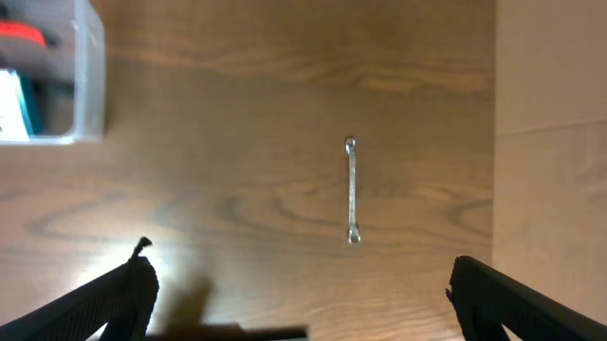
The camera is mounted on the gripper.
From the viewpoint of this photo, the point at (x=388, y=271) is 19.9 in away.
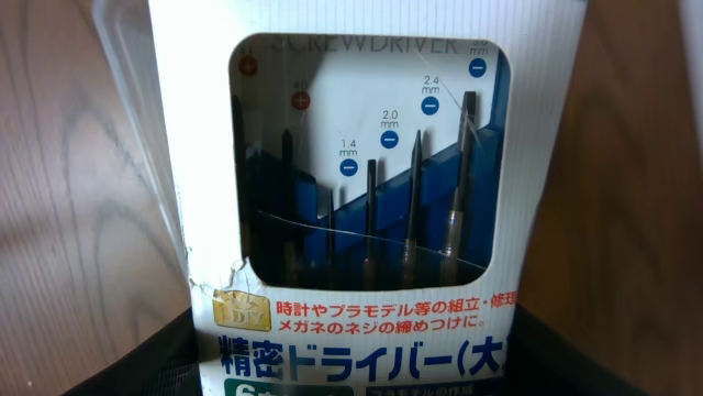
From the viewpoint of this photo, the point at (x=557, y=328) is 14.3 in away.
